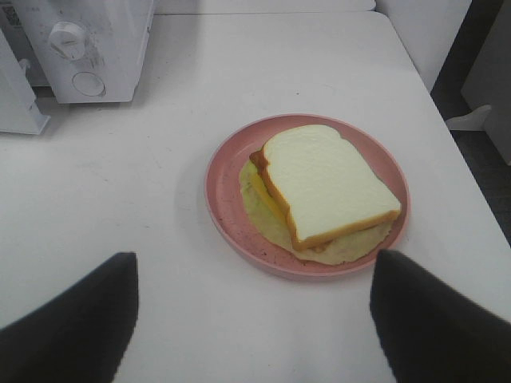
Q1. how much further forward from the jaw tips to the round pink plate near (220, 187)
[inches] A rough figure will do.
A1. 12 in.

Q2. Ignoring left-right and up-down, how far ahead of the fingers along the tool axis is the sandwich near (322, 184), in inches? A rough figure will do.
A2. 10 in.

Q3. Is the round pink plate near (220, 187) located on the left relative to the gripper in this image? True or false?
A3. True.

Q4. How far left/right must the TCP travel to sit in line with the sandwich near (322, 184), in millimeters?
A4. Right 70 mm.

